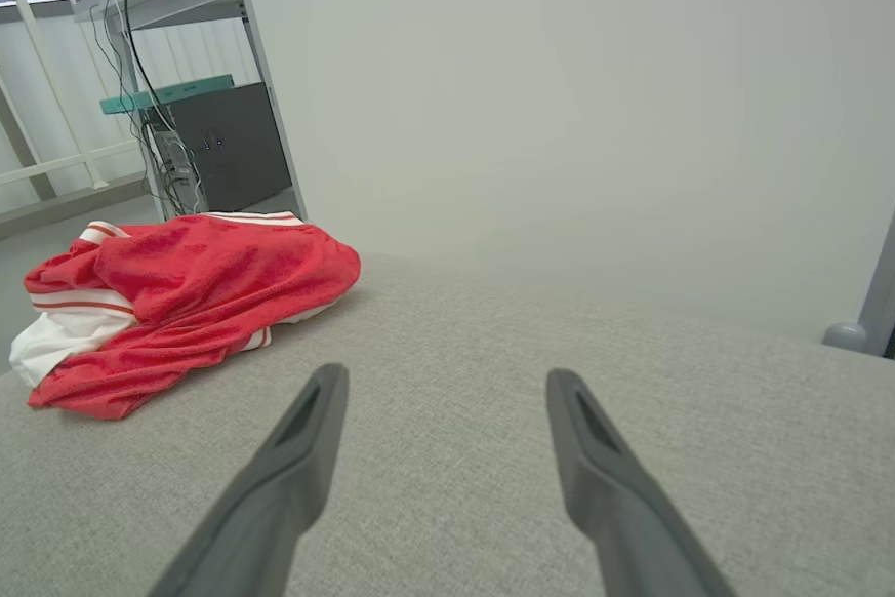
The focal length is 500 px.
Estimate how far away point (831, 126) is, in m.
0.469
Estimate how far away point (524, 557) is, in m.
0.200
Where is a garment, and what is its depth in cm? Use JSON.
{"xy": [161, 295], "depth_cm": 34.1}
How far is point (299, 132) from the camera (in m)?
0.979
